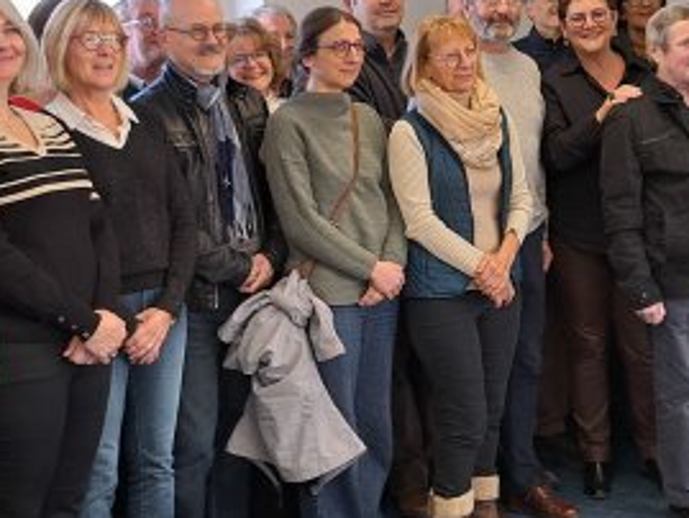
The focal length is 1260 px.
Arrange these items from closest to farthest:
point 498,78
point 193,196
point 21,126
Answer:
point 21,126, point 193,196, point 498,78

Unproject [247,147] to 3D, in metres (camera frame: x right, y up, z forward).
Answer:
(-0.26, 0.30, 3.37)

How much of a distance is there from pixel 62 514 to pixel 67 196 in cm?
67

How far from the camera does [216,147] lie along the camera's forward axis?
3244 mm

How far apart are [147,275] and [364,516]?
1013mm

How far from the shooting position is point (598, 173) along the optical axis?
3831 mm

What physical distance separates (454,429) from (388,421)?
0.18 metres

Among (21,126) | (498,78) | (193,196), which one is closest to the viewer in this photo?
(21,126)

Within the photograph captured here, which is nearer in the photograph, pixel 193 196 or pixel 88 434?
pixel 88 434

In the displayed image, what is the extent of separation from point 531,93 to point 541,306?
0.65m

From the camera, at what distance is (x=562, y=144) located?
3787 mm

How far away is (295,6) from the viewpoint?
5.84m

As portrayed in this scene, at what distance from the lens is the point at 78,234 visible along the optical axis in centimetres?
261

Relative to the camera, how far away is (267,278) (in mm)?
3323

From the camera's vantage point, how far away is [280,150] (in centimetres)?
329

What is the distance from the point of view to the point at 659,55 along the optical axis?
368 cm

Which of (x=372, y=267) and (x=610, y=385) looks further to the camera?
(x=610, y=385)

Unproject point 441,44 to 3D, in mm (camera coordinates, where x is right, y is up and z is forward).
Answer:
(262, 576, 3356)

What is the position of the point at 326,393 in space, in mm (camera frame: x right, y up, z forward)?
(-46, -347, 3295)

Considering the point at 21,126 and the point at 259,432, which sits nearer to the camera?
the point at 21,126

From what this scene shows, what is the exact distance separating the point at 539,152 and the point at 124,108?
1.44 meters

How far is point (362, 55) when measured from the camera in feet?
11.0

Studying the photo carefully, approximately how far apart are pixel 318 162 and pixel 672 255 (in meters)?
1.10
